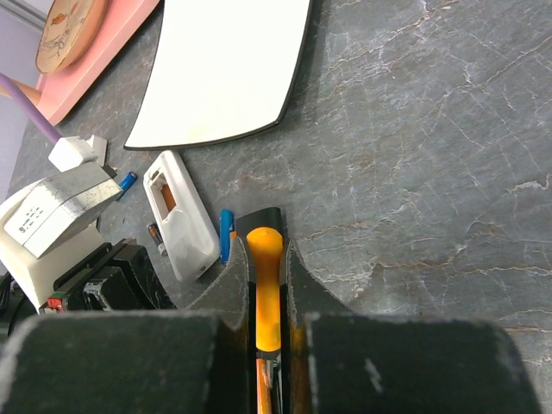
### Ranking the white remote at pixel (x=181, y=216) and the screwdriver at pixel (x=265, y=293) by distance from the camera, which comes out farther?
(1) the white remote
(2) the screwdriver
1

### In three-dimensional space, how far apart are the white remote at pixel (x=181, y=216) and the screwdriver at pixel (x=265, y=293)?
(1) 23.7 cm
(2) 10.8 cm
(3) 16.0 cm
3

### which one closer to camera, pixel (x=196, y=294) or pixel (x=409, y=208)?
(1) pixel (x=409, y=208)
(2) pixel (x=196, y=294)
1

